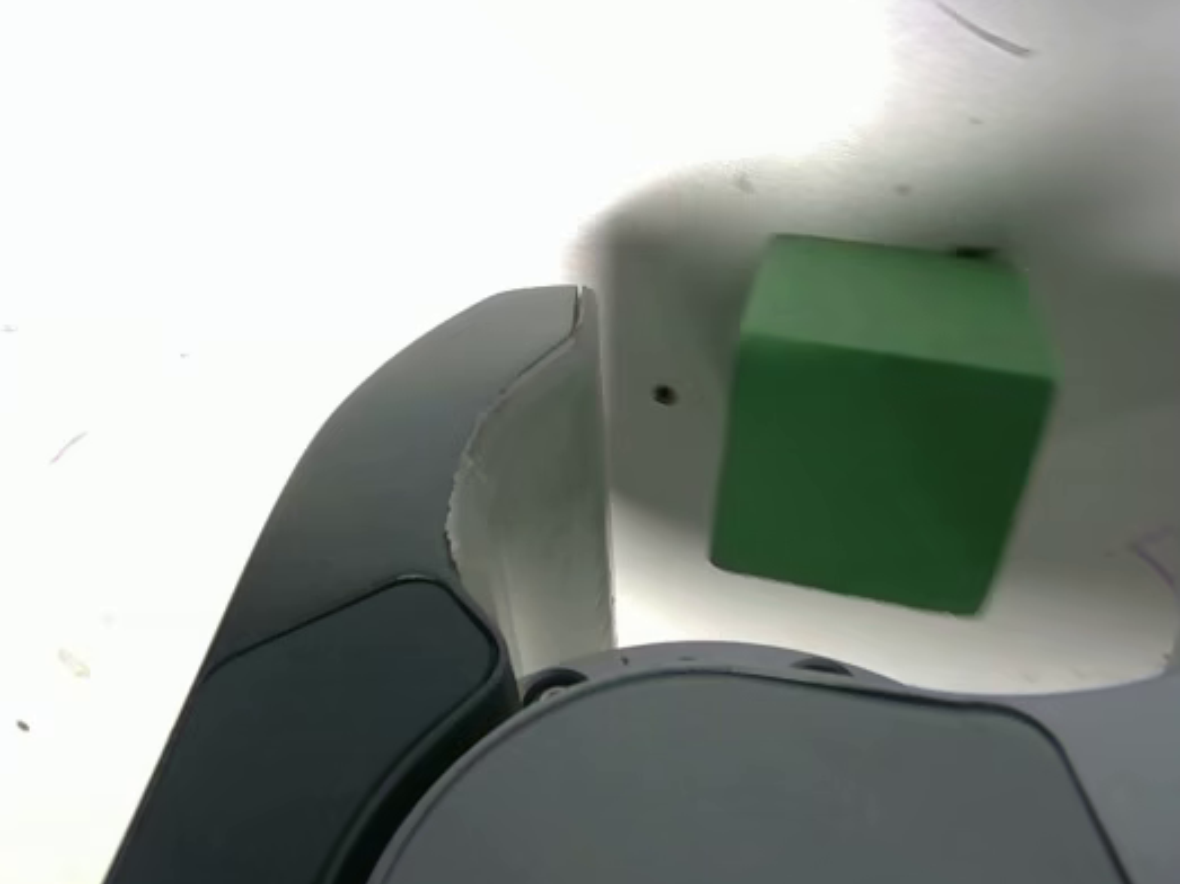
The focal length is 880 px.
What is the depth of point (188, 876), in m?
0.06
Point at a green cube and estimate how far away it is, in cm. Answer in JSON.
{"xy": [894, 386], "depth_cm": 11.0}
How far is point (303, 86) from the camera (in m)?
0.16
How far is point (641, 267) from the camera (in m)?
0.15
